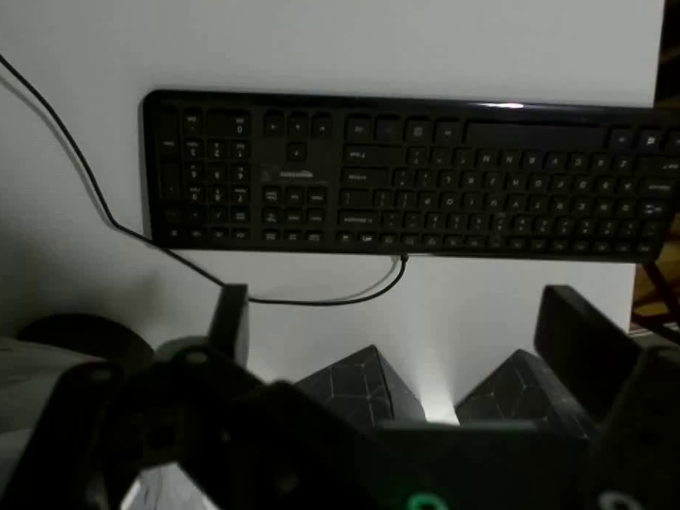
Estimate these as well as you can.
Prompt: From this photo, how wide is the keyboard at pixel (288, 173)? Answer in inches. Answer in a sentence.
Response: The breadth of the keyboard at pixel (288, 173) is about 5.3 inches.

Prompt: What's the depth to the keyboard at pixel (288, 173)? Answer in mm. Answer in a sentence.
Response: From where the picture was taken, the keyboard at pixel (288, 173) is about 442 millimetres away.

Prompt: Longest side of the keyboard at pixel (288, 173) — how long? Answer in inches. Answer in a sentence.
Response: Taking its longest dimension, the keyboard at pixel (288, 173) measures about 17.4 inches.

